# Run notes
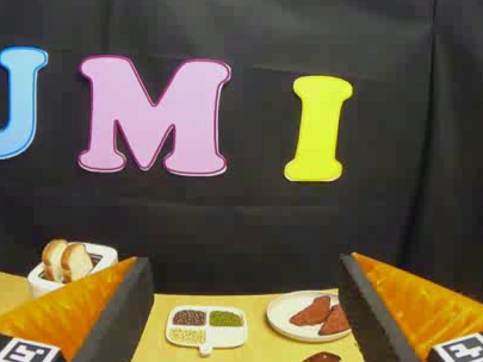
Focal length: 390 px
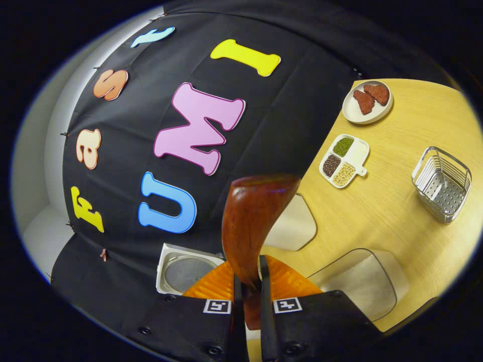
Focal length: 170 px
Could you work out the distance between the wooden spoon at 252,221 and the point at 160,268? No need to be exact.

around 50 centimetres

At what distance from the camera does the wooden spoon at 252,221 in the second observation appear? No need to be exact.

around 8 centimetres

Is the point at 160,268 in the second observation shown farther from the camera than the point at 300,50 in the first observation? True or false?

false

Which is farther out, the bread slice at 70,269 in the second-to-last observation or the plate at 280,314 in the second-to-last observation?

the plate

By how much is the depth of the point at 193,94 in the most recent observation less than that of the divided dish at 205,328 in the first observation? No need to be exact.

18 centimetres

